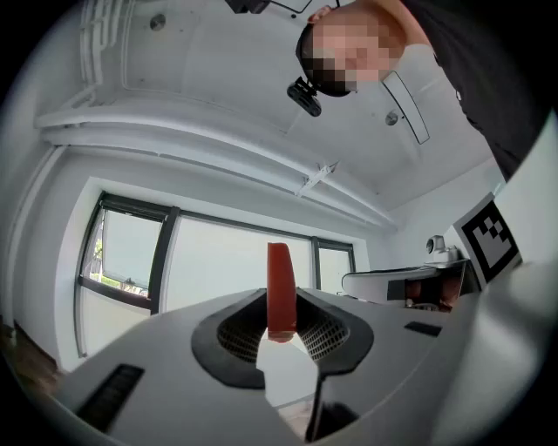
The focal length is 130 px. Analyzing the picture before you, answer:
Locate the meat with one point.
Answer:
(279, 292)

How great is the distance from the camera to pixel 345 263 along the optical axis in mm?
1899

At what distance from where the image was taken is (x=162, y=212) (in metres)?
0.98

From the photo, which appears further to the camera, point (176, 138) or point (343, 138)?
point (343, 138)

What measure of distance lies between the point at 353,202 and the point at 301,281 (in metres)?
1.13

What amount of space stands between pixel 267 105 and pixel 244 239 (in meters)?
1.66

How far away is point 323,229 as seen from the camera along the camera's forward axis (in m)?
1.47

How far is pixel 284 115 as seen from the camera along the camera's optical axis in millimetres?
1443

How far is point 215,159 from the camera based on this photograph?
821 mm

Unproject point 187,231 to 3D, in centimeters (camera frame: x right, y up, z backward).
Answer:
(-87.8, -7.2, -111.7)

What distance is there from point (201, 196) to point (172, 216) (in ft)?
1.28

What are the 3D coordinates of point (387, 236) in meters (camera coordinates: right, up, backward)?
(2.225, -0.261, -2.261)

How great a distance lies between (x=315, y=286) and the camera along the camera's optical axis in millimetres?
1477

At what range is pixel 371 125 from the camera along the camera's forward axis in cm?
137.3

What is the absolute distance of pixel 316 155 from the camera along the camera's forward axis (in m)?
1.92

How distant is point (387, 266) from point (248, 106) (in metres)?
3.46

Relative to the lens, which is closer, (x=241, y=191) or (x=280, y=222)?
(x=241, y=191)

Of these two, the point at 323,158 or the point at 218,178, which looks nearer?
the point at 218,178
